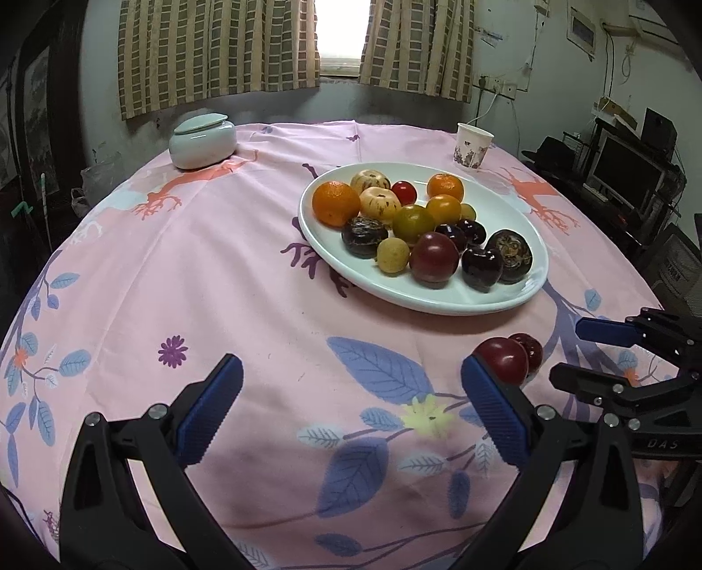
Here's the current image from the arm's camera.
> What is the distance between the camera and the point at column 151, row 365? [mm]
143 millimeters.
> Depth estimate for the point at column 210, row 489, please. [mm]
94 millimeters.
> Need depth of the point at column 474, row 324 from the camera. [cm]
19.2 centimeters.
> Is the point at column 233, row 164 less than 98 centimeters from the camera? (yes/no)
Yes.
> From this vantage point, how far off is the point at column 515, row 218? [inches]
10.8 inches.
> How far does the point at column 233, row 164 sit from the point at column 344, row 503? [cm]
48.0 centimeters.
